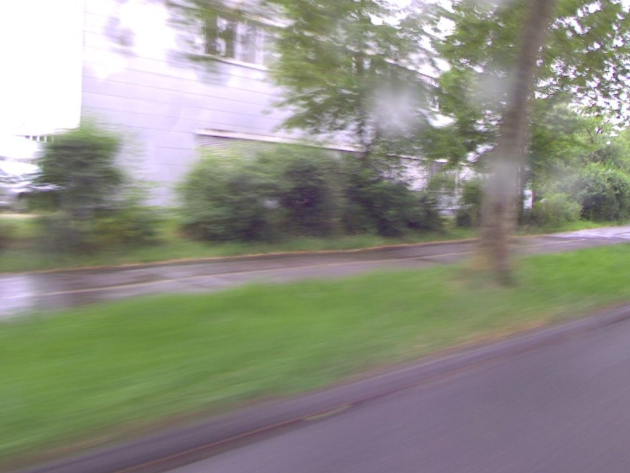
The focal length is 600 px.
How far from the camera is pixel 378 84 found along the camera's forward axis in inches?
737

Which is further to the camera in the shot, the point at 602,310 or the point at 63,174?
the point at 63,174

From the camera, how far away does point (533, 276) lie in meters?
10.3

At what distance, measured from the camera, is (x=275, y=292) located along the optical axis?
810 centimetres

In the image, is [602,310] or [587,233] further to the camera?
[587,233]

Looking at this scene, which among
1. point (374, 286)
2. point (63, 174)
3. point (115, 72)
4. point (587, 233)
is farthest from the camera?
point (587, 233)

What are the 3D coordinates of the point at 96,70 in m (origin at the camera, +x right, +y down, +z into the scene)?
(-7.57, -5.49, 20.21)

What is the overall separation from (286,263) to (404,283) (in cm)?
363

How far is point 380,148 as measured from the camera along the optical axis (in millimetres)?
22200

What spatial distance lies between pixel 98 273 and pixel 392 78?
1191cm

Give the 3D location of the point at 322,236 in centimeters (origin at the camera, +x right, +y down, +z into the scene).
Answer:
(19, 0, 1603)

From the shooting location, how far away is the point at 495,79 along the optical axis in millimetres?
12957

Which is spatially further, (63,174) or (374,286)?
(63,174)

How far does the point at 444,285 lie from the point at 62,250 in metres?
7.54

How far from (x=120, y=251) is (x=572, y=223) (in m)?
24.9

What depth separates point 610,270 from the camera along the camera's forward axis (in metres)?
11.5

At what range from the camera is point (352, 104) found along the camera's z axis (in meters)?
19.1

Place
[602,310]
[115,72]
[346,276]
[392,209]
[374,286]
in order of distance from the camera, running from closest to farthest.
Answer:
[602,310], [374,286], [346,276], [392,209], [115,72]

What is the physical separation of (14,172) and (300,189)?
23.9 feet

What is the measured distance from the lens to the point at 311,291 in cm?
854

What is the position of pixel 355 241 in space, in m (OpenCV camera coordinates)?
(1.13, 0.12, 16.85)

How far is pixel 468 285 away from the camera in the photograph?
8.15 metres

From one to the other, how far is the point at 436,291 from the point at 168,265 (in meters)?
6.09
